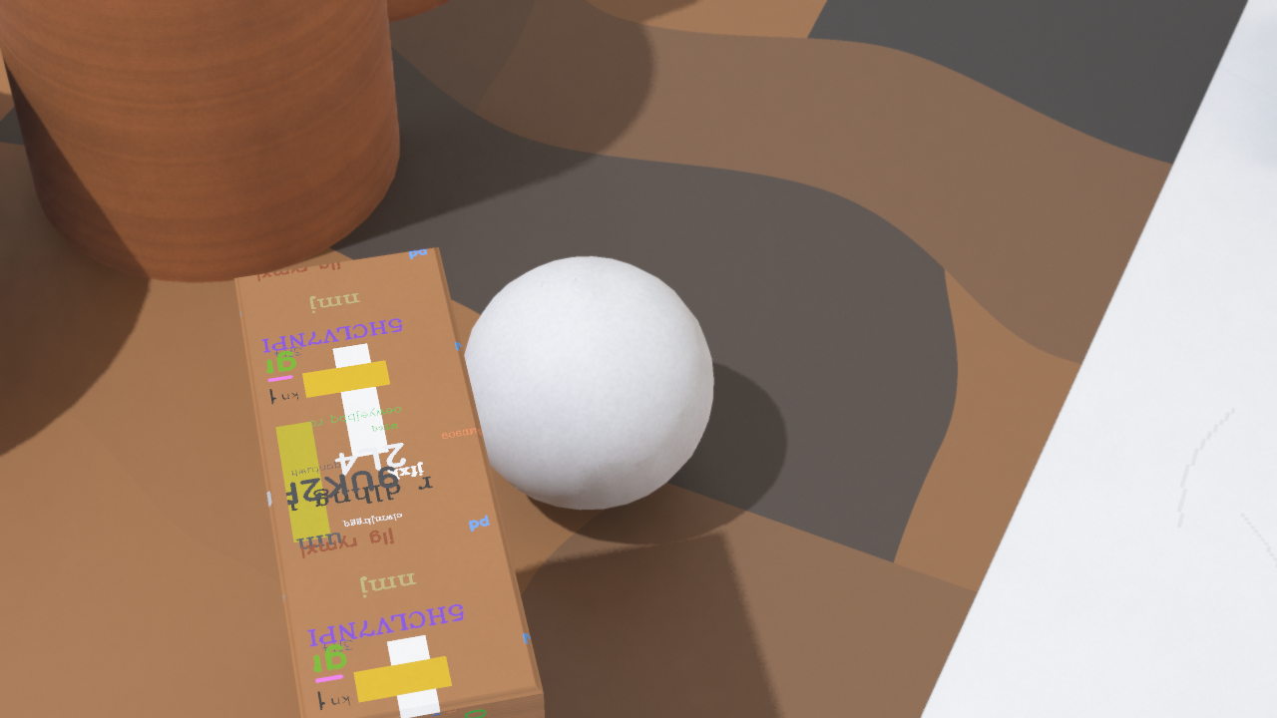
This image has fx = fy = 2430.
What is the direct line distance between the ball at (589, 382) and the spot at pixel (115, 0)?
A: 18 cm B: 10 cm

B: 10 cm

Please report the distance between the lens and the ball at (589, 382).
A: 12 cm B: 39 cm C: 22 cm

B: 39 cm

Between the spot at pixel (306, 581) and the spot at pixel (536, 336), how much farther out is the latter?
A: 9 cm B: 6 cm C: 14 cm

A: 9 cm

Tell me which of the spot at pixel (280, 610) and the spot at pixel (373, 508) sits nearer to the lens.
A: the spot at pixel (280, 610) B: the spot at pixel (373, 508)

B: the spot at pixel (373, 508)

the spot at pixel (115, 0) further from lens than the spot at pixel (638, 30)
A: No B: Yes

A: No

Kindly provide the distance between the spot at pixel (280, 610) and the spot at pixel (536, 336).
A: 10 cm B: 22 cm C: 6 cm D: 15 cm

C: 6 cm

